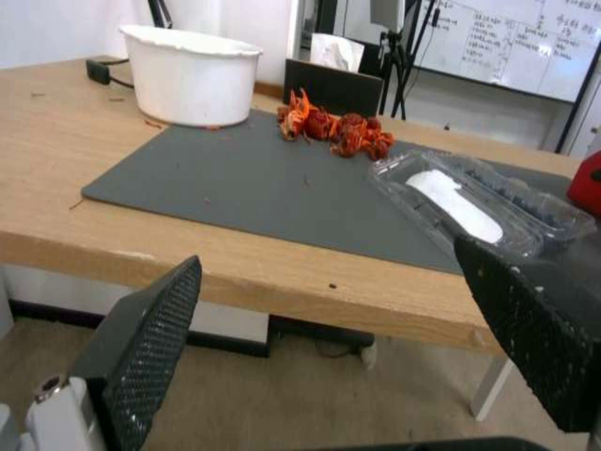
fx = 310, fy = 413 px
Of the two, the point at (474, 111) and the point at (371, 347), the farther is the point at (474, 111).
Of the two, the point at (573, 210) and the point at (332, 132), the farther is the point at (332, 132).
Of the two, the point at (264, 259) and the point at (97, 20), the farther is the point at (97, 20).
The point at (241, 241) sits 269mm from the camera.
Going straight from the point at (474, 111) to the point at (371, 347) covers 2348mm.
